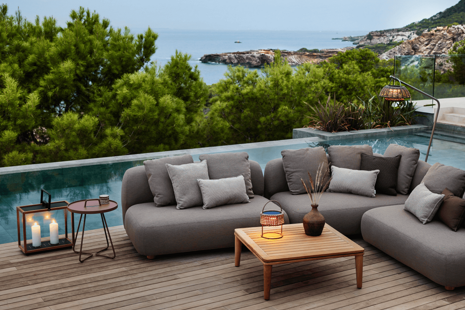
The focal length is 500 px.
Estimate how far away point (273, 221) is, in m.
3.760
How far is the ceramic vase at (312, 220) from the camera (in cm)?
375.8
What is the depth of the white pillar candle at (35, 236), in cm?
420.7
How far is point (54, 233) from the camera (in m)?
4.246
